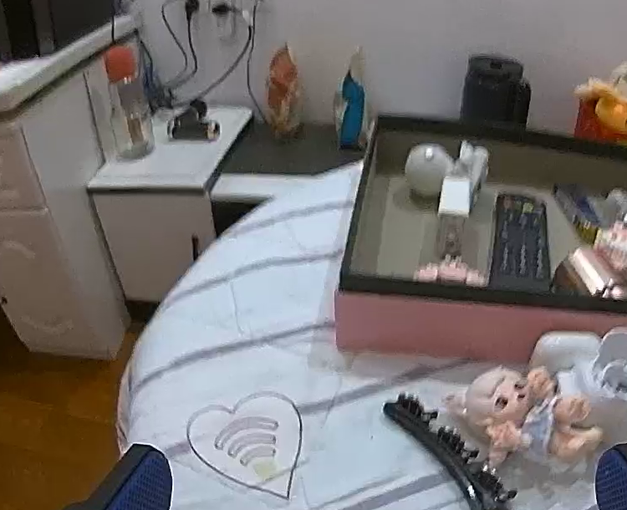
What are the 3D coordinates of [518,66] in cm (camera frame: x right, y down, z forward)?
(46.1, -44.8, 107.4)

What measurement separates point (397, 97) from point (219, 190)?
1.679 ft

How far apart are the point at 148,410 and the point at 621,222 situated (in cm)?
40.8

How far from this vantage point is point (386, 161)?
1.580 ft

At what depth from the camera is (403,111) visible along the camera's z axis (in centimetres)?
127.6

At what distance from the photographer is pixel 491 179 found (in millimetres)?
467

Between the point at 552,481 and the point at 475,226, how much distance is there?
230 mm

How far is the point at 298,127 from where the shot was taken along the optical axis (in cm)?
128.0

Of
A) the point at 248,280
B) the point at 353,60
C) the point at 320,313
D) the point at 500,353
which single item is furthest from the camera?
the point at 353,60

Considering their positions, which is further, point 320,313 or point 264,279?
point 264,279

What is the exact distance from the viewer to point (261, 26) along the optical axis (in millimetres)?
1202

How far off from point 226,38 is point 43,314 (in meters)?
0.826

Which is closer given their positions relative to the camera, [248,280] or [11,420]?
[248,280]

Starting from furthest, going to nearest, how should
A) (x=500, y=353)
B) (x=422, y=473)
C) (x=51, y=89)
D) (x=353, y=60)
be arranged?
1. (x=353, y=60)
2. (x=51, y=89)
3. (x=500, y=353)
4. (x=422, y=473)

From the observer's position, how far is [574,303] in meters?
0.270

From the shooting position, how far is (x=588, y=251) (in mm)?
318

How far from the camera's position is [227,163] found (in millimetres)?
1175

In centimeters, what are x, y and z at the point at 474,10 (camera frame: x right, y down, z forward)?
(36.1, -58.9, 108.4)

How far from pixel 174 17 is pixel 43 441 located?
43.04 inches

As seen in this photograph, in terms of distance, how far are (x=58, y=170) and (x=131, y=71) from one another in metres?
0.264

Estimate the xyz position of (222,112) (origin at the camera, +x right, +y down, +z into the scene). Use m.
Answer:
(-0.245, -0.377, 1.319)

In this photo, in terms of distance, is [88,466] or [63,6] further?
[88,466]

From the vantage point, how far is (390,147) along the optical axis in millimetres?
476
